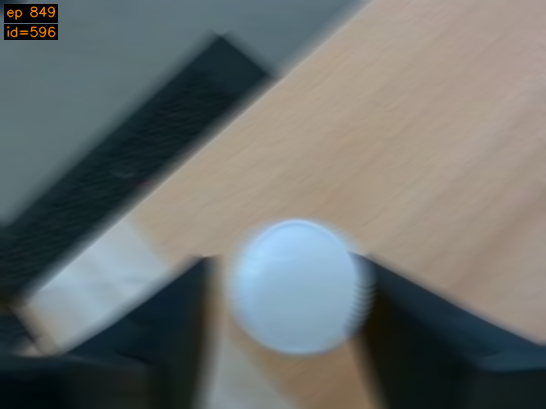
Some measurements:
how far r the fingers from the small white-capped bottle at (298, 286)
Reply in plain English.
Looks like 0.030 m.
